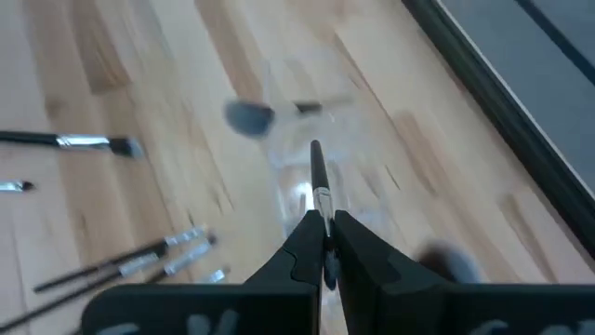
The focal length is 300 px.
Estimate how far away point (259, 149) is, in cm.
28.7
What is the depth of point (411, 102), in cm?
31.2
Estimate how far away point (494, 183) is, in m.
0.287
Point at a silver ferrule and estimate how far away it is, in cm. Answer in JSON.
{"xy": [141, 261], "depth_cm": 24.8}
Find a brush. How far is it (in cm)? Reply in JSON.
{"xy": [123, 145], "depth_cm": 27.7}
